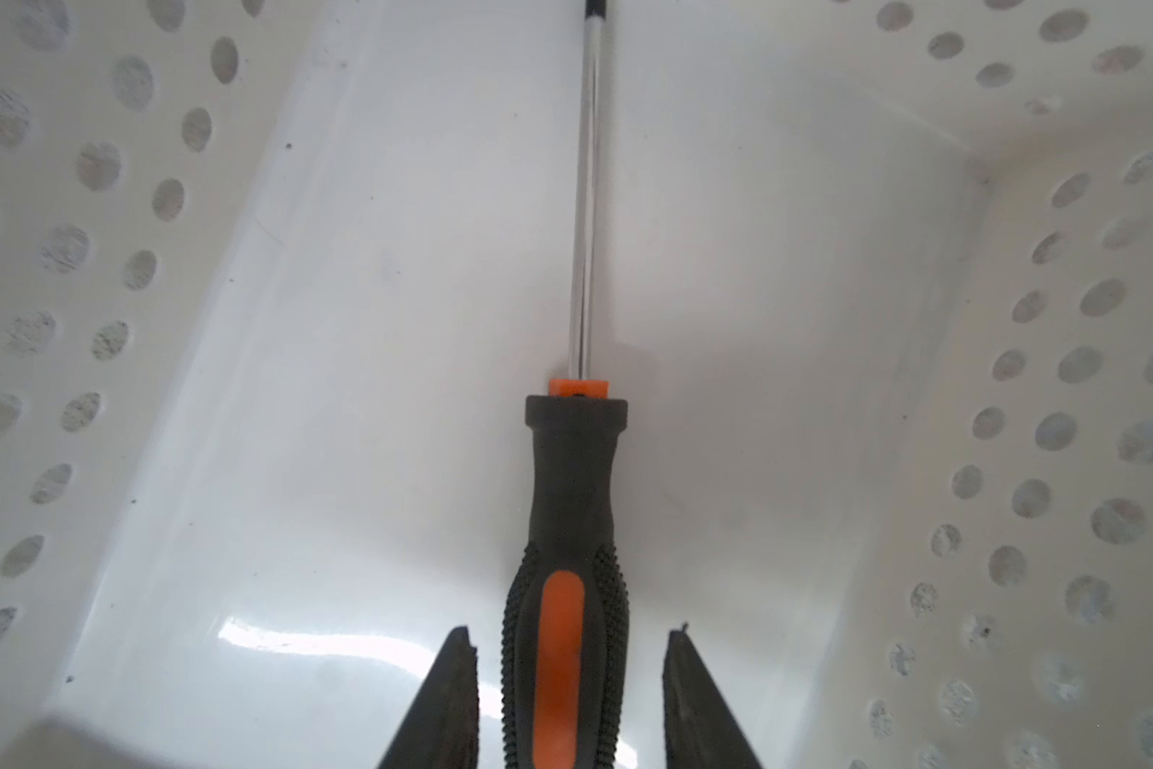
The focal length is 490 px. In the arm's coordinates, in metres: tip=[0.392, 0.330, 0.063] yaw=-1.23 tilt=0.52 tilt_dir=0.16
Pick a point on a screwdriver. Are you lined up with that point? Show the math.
Screwdriver: pixel (571, 489)
Spot straight below the gripper: (617, 610)
Gap right in the image ≈ -0.010 m
Gap up in the image ≈ 0.025 m
Image right, in the arm's axes = (cos(yaw), sin(yaw)) = (cos(-1.23), sin(-1.23)) = (0.334, -0.942)
Image up, in the arm's axes = (-sin(yaw), cos(yaw)) = (0.942, 0.334)
Move = gap right × image right + gap up × image up = -0.010 × (0.334, -0.942) + 0.025 × (0.942, 0.334) = (0.020, 0.018) m
Target = tip + move = (0.392, 0.330) + (0.020, 0.018) = (0.412, 0.348) m
Distance to move = √(0.020² + 0.018²) = 0.027 m
Lined up (within 0.02 m)? 0.027 ≥ 0.02, so no
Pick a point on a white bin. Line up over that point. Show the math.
White bin: pixel (107, 163)
Spot straight below the gripper: (617, 610)
Gap right in the image ≈ -0.097 m
Gap up in the image ≈ 0.084 m
Image right, in the arm's axes = (cos(yaw), sin(yaw)) = (cos(-1.23), sin(-1.23)) = (0.334, -0.942)
Image up, in the arm's axes = (-sin(yaw), cos(yaw)) = (0.942, 0.334)
Move = gap right × image right + gap up × image up = -0.097 × (0.334, -0.942) + 0.084 × (0.942, 0.334) = (0.047, 0.119) m
Target = tip + move = (0.392, 0.330) + (0.047, 0.119) = (0.439, 0.449) m
Distance to move = √(0.047² + 0.119²) = 0.128 m
Lined up already (within 0.02 m)? 0.128 ≥ 0.02, so no
